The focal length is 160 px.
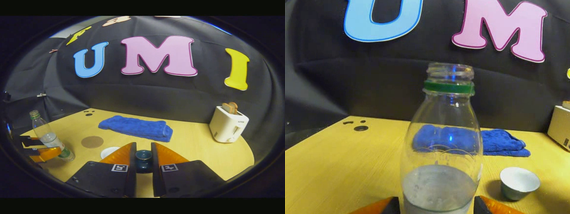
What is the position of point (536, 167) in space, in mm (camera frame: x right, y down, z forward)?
(307, 183, 328)

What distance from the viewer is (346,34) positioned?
0.461 meters

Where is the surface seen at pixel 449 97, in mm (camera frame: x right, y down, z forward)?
(12, -6, 89)

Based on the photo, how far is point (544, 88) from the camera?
0.498m

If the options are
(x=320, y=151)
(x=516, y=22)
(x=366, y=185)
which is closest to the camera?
(x=366, y=185)

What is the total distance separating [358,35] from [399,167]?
500 millimetres

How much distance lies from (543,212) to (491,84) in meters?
0.465

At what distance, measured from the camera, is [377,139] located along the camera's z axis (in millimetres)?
435

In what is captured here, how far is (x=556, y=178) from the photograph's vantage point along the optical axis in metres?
0.276

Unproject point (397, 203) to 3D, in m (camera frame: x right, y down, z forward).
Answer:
(-0.033, 0.111, 0.130)

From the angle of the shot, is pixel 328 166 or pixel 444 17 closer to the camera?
pixel 328 166

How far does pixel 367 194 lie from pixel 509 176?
0.277 m

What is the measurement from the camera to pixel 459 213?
98 millimetres

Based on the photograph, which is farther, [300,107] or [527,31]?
[300,107]

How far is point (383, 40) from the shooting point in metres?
0.472

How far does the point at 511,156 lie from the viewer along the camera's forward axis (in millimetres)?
385

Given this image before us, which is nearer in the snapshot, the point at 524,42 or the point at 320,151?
the point at 320,151

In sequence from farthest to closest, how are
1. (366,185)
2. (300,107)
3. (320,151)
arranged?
(300,107) → (320,151) → (366,185)

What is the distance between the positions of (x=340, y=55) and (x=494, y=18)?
0.556 meters

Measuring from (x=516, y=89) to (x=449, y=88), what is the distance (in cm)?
53.6

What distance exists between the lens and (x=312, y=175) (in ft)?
0.777

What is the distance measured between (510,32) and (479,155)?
533 millimetres

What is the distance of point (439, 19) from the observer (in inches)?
17.17
